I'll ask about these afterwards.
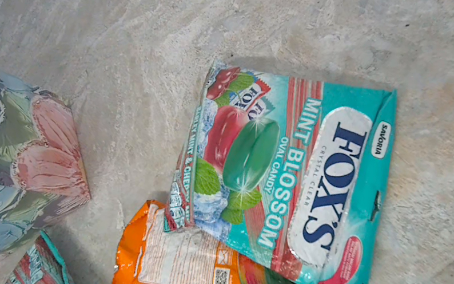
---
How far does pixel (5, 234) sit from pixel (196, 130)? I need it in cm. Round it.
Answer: 20 centimeters
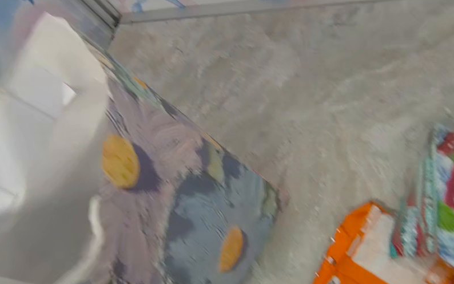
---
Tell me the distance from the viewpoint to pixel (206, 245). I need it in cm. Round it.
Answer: 28 centimeters
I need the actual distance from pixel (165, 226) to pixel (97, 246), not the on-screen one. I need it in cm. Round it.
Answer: 6 centimeters
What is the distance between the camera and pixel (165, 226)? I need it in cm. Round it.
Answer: 24 centimeters
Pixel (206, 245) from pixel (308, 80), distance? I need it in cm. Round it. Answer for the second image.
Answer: 27 centimeters
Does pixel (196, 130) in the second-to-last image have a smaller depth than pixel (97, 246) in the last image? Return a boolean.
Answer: False
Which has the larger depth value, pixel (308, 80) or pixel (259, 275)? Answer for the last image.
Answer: Pixel (308, 80)
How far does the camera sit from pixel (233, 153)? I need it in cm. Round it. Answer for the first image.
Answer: 26 centimeters
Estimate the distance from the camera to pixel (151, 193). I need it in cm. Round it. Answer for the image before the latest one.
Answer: 33 centimeters
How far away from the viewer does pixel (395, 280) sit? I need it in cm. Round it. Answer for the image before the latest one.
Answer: 23 centimeters
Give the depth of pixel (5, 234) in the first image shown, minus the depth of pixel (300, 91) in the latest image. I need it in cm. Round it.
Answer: -14 centimeters
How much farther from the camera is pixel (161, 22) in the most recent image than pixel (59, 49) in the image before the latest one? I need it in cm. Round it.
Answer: 27 centimeters
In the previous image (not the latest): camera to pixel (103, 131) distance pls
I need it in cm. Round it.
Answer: 37 centimeters
